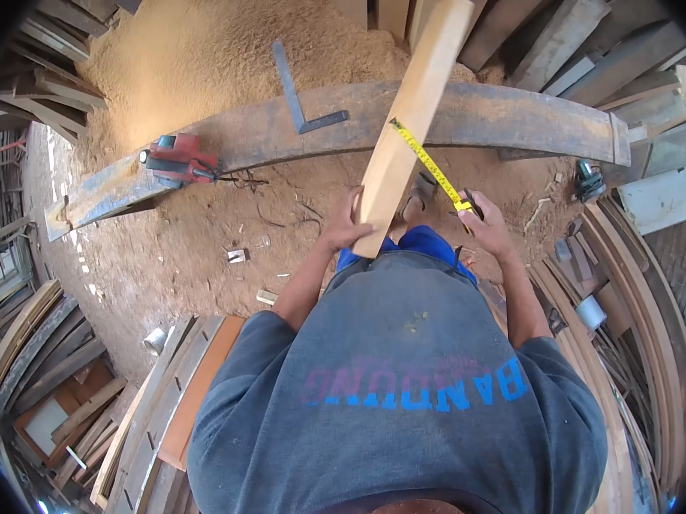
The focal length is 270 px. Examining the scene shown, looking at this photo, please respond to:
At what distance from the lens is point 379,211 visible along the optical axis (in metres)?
0.538

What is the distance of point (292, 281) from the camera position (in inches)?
19.01

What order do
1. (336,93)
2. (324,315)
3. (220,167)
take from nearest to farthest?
(324,315), (336,93), (220,167)

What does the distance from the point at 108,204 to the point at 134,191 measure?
180mm

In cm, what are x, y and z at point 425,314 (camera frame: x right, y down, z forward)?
(10.4, 7.2, 31.7)

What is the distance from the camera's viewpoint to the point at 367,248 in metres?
0.566

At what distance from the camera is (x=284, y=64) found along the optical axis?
1.803 feet

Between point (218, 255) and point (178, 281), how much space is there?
0.433 m

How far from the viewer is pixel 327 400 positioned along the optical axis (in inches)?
8.11

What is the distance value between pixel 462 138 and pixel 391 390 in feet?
2.031

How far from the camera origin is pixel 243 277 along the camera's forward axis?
1486 millimetres

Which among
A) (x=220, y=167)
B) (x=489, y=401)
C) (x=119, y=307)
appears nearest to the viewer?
(x=489, y=401)

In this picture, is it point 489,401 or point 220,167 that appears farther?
point 220,167

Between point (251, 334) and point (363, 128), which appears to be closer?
point (251, 334)

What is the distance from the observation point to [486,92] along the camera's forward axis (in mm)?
525

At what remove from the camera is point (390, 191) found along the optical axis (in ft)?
1.731

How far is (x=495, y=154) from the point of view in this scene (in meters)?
1.093

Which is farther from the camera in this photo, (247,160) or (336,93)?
(247,160)

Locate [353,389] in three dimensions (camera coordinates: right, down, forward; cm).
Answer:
(0.9, 11.8, 21.5)

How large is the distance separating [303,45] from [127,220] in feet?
5.650

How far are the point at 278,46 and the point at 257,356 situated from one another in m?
0.742

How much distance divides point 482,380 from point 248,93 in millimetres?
1036

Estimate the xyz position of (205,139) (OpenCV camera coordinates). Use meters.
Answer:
(-0.394, -0.337, 0.626)
